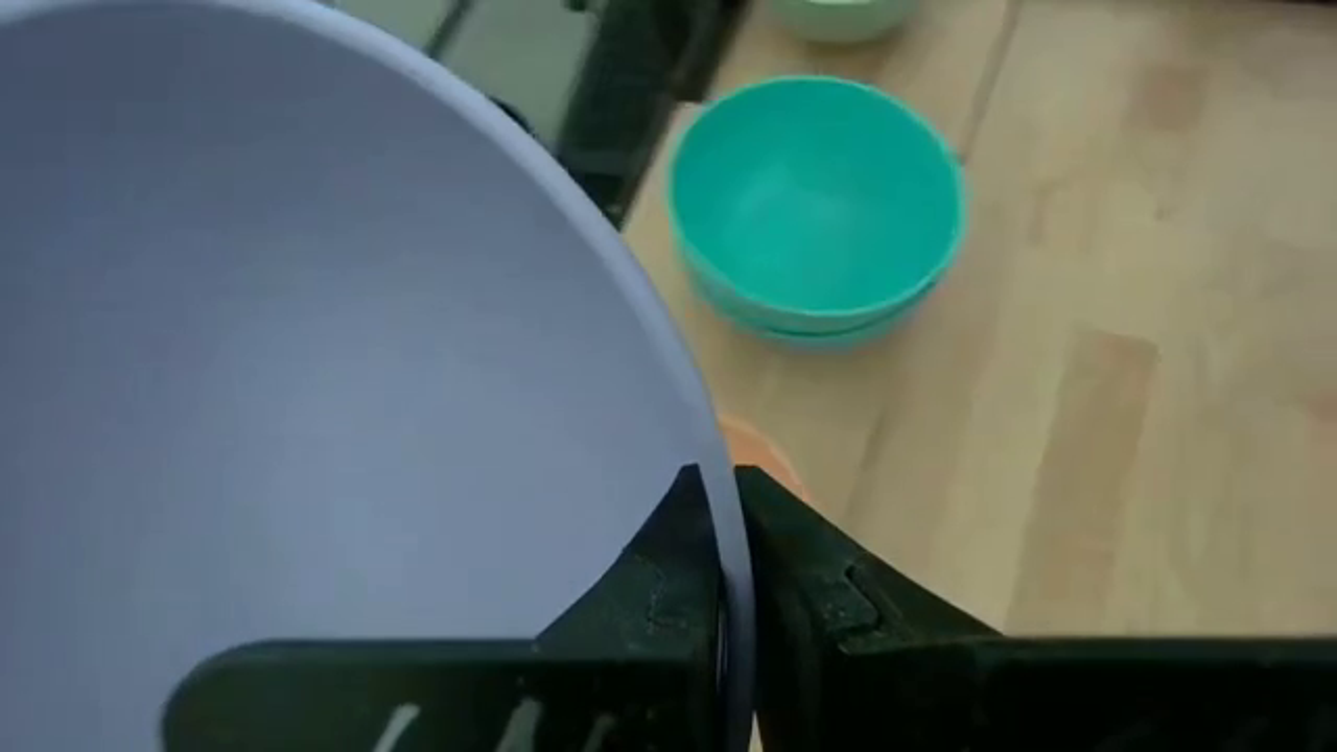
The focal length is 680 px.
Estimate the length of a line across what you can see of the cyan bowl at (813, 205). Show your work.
Physical size ≈ 14.7 cm
Edge pixels: (724, 317), (894, 99)
Size in pixels = √((894 − 724)² + (317 − 99)²) = 276 px
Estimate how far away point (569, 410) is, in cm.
12.1
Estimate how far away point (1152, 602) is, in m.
0.37
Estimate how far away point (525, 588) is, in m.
0.13
